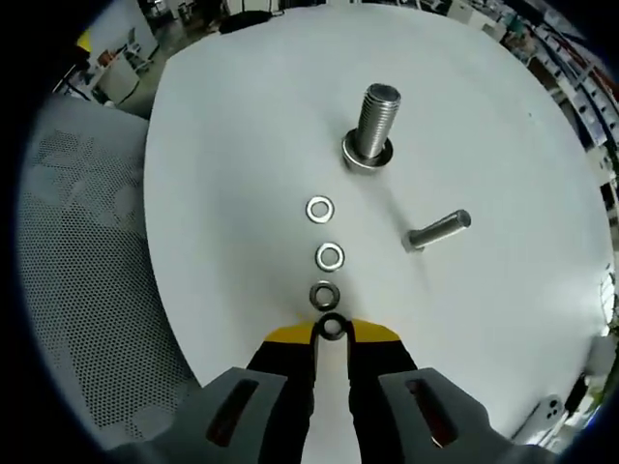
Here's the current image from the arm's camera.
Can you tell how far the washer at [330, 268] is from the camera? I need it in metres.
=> 0.13 metres.
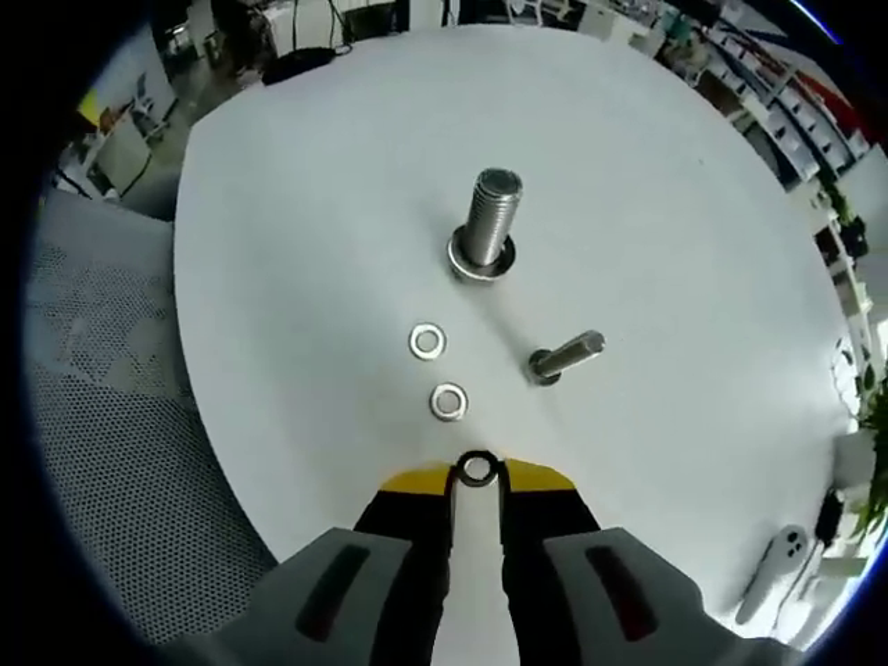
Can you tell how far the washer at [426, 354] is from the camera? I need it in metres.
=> 0.15 metres.
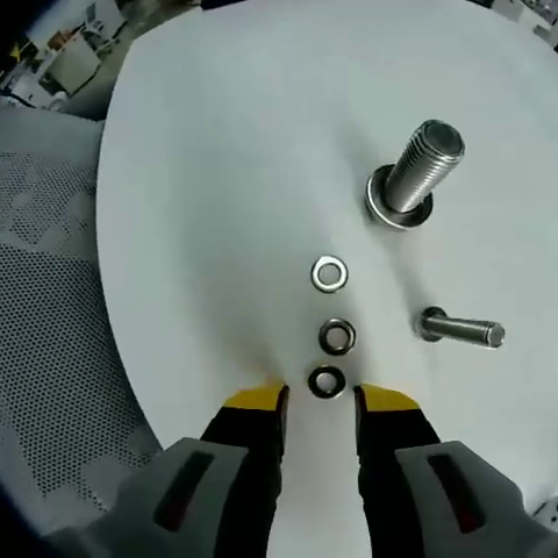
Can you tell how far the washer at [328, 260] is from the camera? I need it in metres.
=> 0.13 metres.
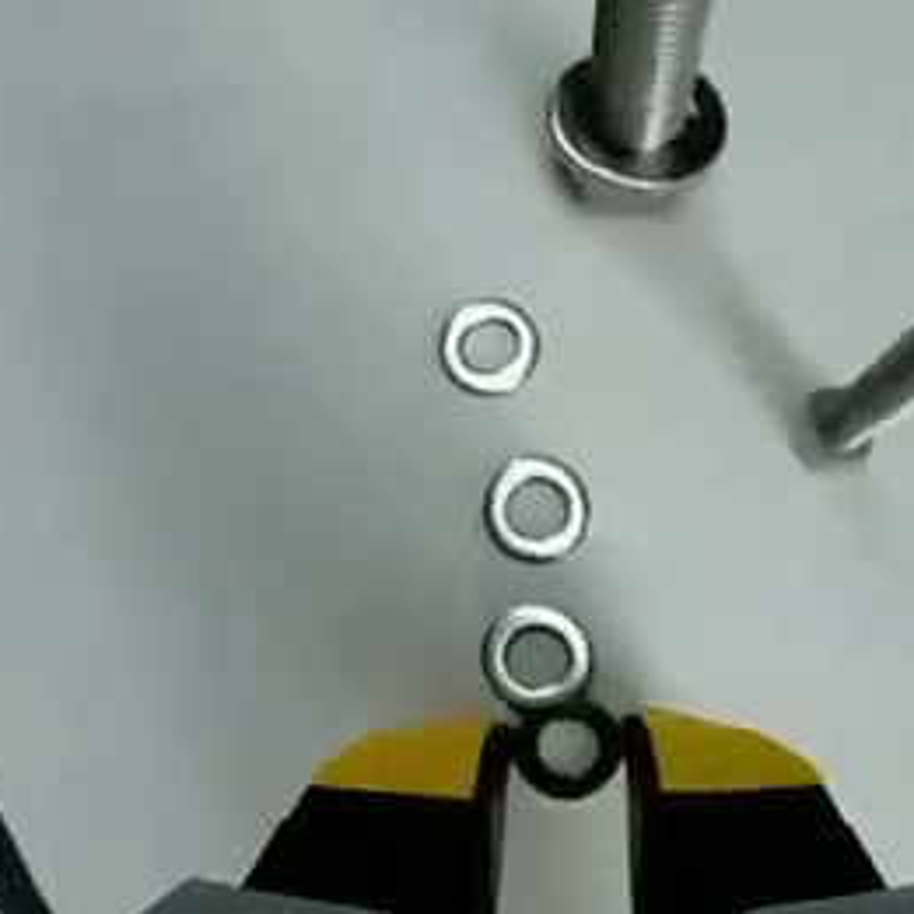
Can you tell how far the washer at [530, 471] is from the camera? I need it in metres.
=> 0.14 metres.
